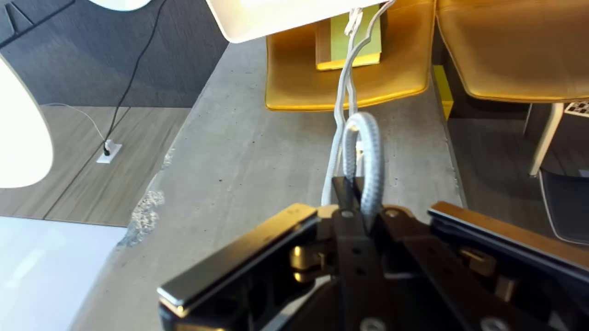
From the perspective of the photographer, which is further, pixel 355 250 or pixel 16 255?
pixel 16 255

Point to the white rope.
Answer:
(373, 156)

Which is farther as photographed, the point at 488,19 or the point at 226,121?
the point at 226,121

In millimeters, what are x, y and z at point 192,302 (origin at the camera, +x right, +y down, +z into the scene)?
(-26, 35, 85)

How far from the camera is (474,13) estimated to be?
0.762 meters

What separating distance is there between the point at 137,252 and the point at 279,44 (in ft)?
1.970

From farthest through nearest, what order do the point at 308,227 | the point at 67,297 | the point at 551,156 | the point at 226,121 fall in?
the point at 551,156
the point at 67,297
the point at 226,121
the point at 308,227

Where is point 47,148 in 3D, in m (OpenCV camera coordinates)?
(-0.652, -0.044, 0.893)

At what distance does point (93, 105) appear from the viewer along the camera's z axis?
210.9 cm

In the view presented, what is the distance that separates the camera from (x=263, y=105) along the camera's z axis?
1013 millimetres

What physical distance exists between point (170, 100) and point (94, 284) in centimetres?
148.7

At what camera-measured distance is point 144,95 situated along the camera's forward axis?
1.982m

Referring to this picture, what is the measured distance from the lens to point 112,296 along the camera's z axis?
63.8cm

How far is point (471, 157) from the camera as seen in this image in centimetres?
159.8

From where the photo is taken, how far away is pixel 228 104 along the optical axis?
1031 mm

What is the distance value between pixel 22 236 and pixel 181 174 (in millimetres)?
1186

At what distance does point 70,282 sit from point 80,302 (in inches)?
32.96

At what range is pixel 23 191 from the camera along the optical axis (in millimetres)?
1729
